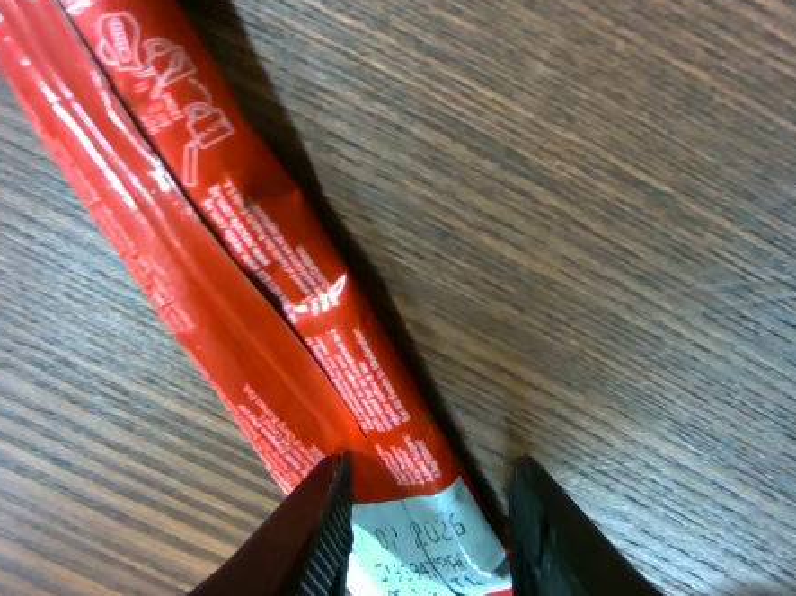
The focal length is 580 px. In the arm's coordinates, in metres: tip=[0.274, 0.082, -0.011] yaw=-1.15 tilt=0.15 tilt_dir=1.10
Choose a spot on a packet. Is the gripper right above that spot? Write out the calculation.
Packet: at (65, 13)
Spot straight below the gripper: (428, 485)
Offset right in the picture ~ -0.049 m
Offset up in the picture ~ 0.071 m
Picture right, in the arm's axes = (cos(yaw), sin(yaw)) = (cos(-1.15), sin(-1.15)) = (0.408, -0.913)
Picture up, in the arm's axes = (-sin(yaw), cos(yaw)) = (0.913, 0.408)
Move = offset right * picture right + offset up * picture up = -0.049 * (0.408, -0.913) + 0.071 * (0.913, 0.408) = (0.045, 0.074) m
New position = tip + move = (0.274, 0.082) + (0.045, 0.074) = (0.319, 0.156) m
Length of the move = sqrt(0.045**2 + 0.074**2) = 0.087 m
Lined up (within 0.02 m)? 0.087 >= 0.02, so no
